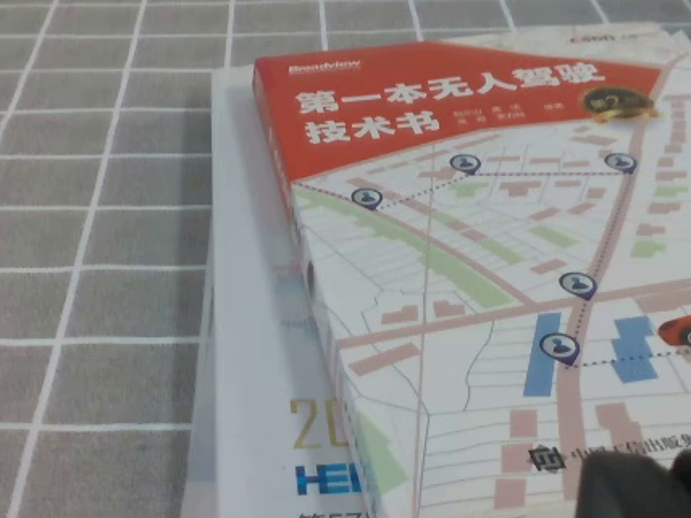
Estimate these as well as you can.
The range from the camera to the spot at pixel <496, 45> is 41 centimetres.
Straight-line distance, the spot at pixel <104, 330> to the spot at pixel <68, 397>: 3 centimetres.
The spot at pixel <493, 83> is at a depth of 39 centimetres.
Given the spot at pixel <310, 221> and the spot at pixel <483, 384>, the farther one from the lens is the spot at pixel <310, 221>.
